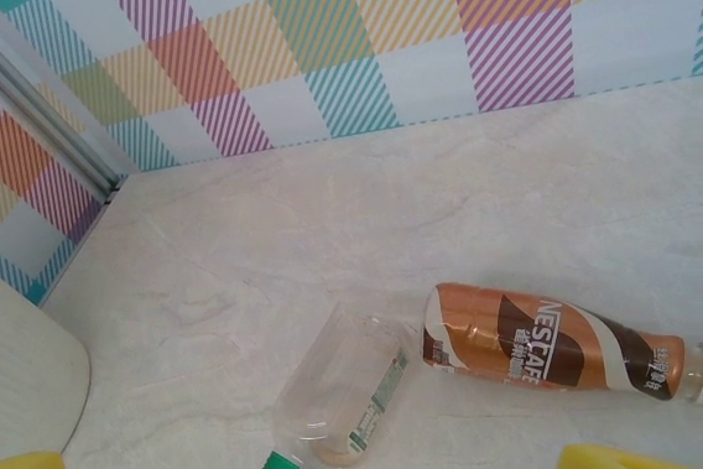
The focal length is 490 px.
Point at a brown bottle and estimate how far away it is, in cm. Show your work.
Position in the image: (555, 350)
Endpoints: (557, 387), (571, 304)
Span in the image = √((571 − 557)² + (387 − 304)²) = 84 px
Physical span ≈ 4.8 cm
Depth = focal length × physical span ÷ span in the image = 490 × 4.8 ÷ 84 = 28.0 cm
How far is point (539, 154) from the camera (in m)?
0.424
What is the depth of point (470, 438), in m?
0.311
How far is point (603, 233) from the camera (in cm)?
35.4
